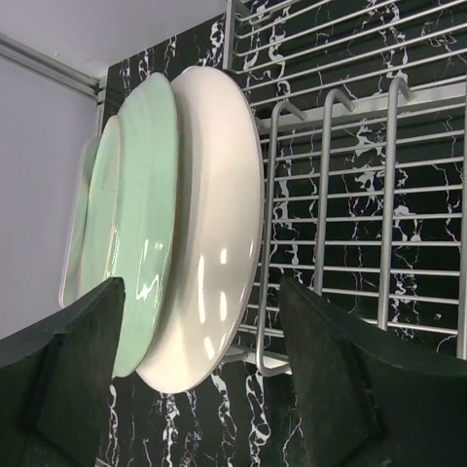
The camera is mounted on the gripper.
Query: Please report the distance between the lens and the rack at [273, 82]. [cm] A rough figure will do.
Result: 49 cm
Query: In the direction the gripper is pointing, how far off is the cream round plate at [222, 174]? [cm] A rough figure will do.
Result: 5 cm
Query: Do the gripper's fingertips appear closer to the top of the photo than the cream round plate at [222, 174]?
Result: no
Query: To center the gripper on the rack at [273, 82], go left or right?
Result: right
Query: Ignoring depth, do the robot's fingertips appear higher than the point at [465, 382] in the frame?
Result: yes
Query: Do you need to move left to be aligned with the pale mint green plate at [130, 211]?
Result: yes
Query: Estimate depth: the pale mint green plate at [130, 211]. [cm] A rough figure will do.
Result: 19 cm
